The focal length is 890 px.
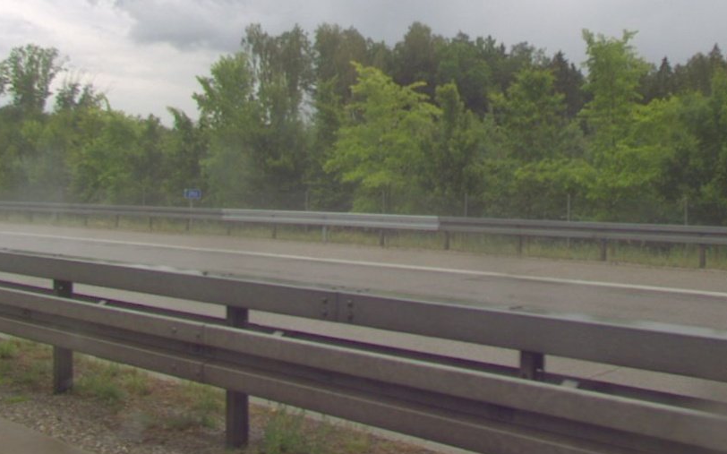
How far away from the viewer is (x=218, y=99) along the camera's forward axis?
31.5 metres

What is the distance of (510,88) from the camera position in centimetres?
2272

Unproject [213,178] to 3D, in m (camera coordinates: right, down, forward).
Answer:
(-5.16, -1.65, 31.25)

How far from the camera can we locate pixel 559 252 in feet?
65.9

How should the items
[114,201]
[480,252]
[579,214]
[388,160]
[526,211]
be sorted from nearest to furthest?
[480,252] → [579,214] → [526,211] → [388,160] → [114,201]

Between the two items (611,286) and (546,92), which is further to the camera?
(546,92)

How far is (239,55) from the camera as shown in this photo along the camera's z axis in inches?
1235

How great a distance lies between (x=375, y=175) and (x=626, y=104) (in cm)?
738

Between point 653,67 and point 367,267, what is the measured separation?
886 cm

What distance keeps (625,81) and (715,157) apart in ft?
10.0

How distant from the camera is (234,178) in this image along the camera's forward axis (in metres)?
31.0

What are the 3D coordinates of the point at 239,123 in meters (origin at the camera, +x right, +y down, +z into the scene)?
(-4.29, -3.51, 31.11)

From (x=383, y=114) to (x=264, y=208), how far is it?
5.38m

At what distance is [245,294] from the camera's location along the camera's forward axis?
13.4 m

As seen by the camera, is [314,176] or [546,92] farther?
[314,176]

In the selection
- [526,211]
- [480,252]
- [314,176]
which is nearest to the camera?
[480,252]

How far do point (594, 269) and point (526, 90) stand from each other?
23.9 feet

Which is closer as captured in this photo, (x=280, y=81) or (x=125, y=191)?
(x=280, y=81)

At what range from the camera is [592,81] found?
21.4 meters

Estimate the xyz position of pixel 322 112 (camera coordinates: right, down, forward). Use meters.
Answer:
(-1.24, -3.48, 27.82)

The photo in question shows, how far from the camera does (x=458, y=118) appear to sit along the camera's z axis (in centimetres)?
2412

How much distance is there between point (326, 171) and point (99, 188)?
44.2 ft

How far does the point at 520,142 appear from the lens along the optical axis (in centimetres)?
2246
